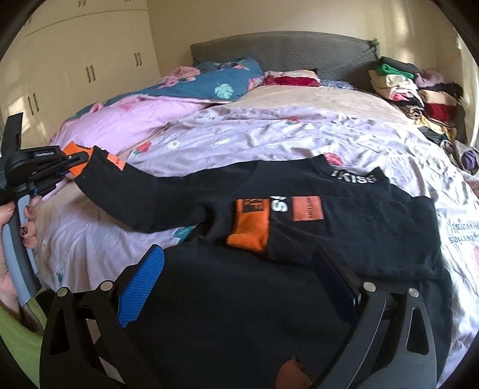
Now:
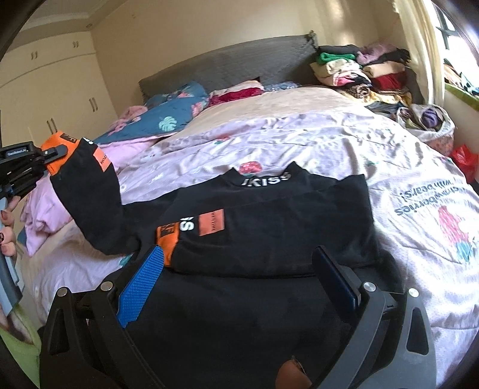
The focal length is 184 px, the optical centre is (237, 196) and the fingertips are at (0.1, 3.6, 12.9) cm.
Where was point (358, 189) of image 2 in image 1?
[431, 211]
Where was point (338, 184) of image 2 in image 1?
[415, 201]
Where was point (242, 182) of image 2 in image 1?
[332, 172]
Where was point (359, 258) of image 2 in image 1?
[431, 272]
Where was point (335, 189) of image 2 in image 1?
[413, 205]
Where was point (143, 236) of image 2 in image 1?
[217, 207]
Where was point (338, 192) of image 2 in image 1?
[415, 209]
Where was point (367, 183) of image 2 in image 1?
[434, 207]
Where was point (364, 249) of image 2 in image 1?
[434, 265]
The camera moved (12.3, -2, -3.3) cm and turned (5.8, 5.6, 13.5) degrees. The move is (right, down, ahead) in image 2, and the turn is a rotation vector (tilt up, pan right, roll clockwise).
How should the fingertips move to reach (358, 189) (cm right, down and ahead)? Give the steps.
In image 1: (431, 211)
Lens distortion: too large to triangulate
Depth ≈ 24.6 cm
Right of the camera ≈ 19.1 cm
Down from the camera ≈ -1.1 cm
From the fingertips = (right, down, depth) - fingertips = (19.1, -1.1, 24.6) - (0.1, 3.6, 12.9) = (19.0, -4.7, 11.7) cm
Would the fingertips close on that exact spot? no
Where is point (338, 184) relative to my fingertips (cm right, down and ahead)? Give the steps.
In image 1: (415, 201)
Lens distortion: too large to triangulate
Depth ≈ 27.7 cm
Right of the camera ≈ 16.9 cm
Down from the camera ≈ -2.0 cm
From the fingertips = (right, down, depth) - fingertips = (16.9, -2.0, 27.7) - (0.1, 3.6, 12.9) = (16.8, -5.6, 14.8) cm
Would the fingertips close on that exact spot? no
